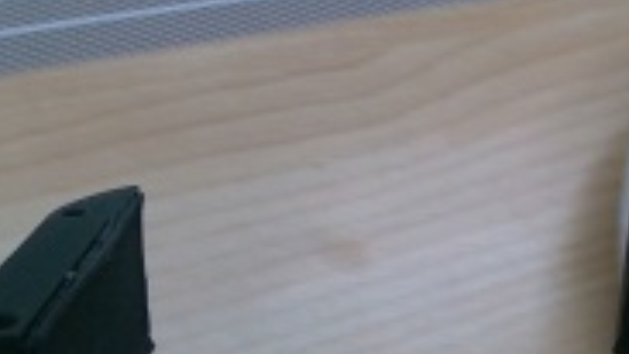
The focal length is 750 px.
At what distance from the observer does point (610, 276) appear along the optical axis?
17.9 cm

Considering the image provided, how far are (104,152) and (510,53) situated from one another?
0.113 metres

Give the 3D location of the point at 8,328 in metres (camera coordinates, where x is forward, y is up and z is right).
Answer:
(0.071, -0.014, -0.029)

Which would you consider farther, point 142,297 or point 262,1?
point 262,1

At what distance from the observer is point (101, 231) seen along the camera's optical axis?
90mm

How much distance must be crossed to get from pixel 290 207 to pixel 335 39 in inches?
2.10

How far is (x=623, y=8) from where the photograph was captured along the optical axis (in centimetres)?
22.6

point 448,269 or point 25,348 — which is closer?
point 25,348

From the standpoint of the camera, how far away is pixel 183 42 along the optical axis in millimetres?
195

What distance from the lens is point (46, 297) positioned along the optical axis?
75 mm

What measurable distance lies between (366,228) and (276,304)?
0.094 feet

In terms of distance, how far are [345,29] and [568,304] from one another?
0.303 ft

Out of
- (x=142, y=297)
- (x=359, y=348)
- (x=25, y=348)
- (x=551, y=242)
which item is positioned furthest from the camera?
(x=551, y=242)

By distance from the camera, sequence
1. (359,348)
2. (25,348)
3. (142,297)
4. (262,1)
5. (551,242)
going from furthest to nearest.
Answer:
(262,1) > (551,242) > (359,348) > (142,297) > (25,348)

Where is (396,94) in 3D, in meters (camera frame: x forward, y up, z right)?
(0.197, 0.022, 0.022)

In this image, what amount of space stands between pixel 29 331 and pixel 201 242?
98 millimetres

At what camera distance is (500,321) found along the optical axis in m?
0.169

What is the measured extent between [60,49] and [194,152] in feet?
0.147

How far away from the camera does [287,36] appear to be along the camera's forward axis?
0.202 m

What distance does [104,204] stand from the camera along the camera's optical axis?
0.097 m

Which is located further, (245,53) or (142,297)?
(245,53)

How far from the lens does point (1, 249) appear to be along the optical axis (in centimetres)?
16.1

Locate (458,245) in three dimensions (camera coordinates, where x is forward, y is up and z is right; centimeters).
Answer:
(17.7, -1.6, 3.4)
